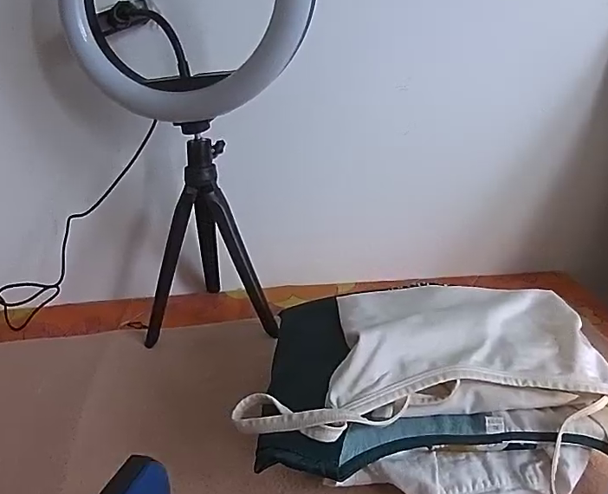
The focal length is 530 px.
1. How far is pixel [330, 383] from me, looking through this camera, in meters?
~0.343m.
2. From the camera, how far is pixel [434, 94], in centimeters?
~59.7cm.
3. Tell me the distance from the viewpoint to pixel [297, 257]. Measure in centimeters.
~65.2cm.
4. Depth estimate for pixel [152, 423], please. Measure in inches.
~16.2in.
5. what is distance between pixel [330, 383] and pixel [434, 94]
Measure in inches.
~15.5in.
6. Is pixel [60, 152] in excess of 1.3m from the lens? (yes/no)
No.
